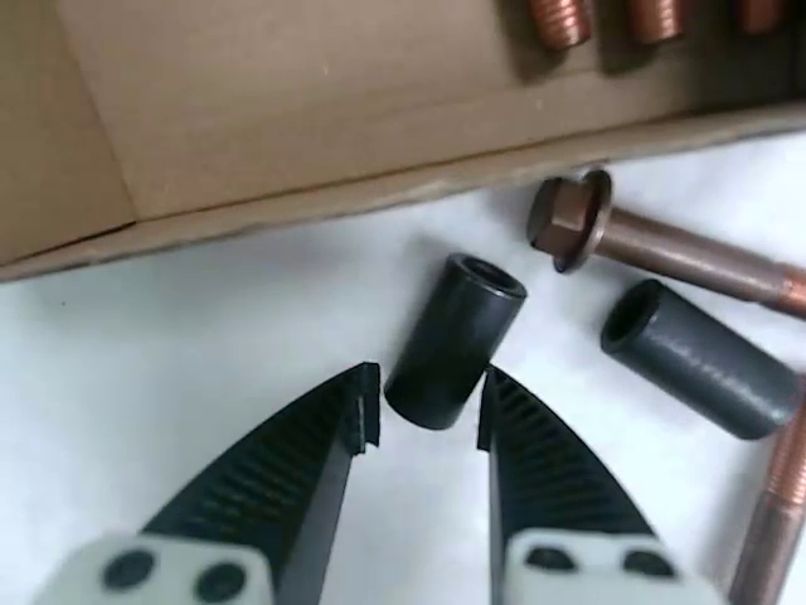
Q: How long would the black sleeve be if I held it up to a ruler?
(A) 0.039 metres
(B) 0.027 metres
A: (A)
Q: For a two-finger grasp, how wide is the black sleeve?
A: 0.018 metres
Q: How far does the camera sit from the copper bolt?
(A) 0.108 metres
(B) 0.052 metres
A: (A)
